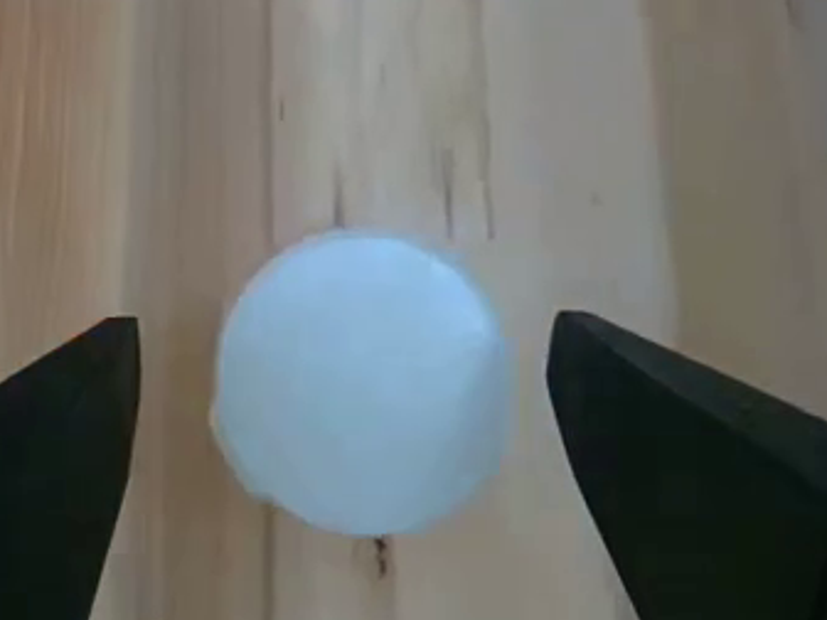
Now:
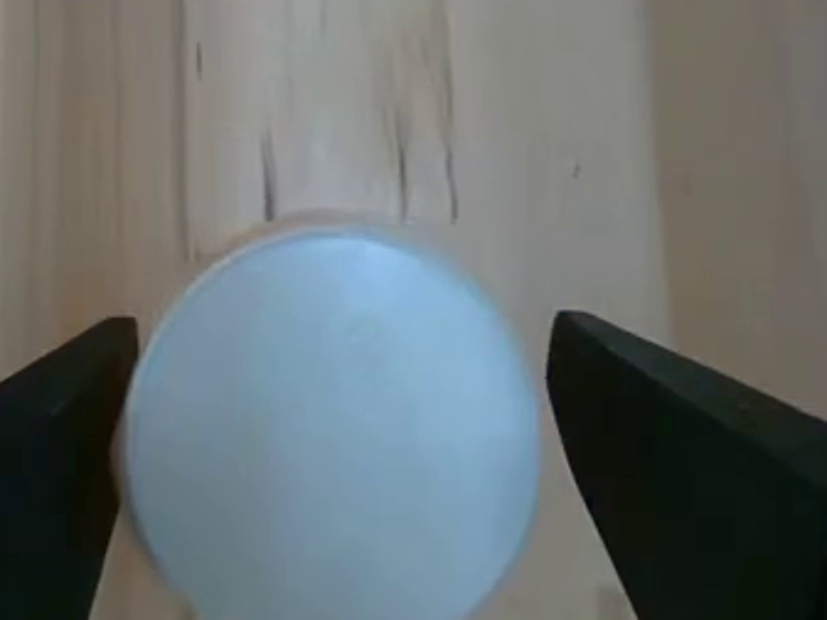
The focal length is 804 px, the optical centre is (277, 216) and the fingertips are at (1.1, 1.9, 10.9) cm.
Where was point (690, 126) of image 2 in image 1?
[696, 163]
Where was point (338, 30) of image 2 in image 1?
[395, 84]
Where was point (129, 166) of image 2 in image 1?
[226, 189]
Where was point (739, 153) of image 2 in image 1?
[740, 187]
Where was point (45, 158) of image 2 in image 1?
[161, 184]
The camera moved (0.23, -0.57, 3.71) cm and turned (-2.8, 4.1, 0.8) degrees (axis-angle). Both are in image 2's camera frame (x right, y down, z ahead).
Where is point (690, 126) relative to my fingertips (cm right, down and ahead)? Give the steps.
In image 1: (696, 163)
Lens distortion: small
Corrected for the turn = (696, 163) rotated by (2.8, -4.1, -0.8) degrees = (626, 121)
Disparity in x = 626 − 690 = -64 px
Pixels from centre = 626 − 277 = 349 px
Depth = (focal length × move right − pixels from centre × move ahead) / disparity = (804 × 0.23 − 349 × 3.71) / (-64) = (184.92 − 1294.79) / (-64) = -1109.87 / (-64) = 17.3 cm
Right of the camera = (x − centre x) × depth / focal length = (690 − 277) × 17.3 / 804 = 8.9 cm
Down from the camera = (y − centre y) × depth / focal length = (126 − 216) × 17.3 / 804 = -1.9 cm
Offset = (right, down, depth) − fingertips = (8.9, -1.9, 17.3) − (1.1, 1.9, 10.9) = (7.8, -3.8, 6.4) cm
Between the fingers? no
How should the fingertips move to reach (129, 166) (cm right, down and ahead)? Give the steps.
In image 1: (226, 189)
Lens distortion: small
Corrected for the turn = (226, 189) rotated by (2.8, -4.1, -0.8) degrees = (167, 150)
Disparity in x = 167 − 129 = 38 px
Pixels from centre = 167 − 277 = -110 px
Depth = (focal length × move right − pixels from centre × move ahead) / disparity = (804 × 0.23 − (-110) × 3.71) / 38 = (184.92 − (-408.1)) / 38 = 593.02 / 38 = 15.6 cm
Right of the camera = (x − centre x) × depth / focal length = (129 − 277) × 15.6 / 804 = -2.9 cm
Down from the camera = (y − centre y) × depth / focal length = (166 − 216) × 15.6 / 804 = -1.0 cm
Offset = (right, down, depth) − fingertips = (-2.9, -1.0, 15.6) − (1.1, 1.9, 10.9) = (-4.0, -2.9, 4.7) cm
Between the fingers? no
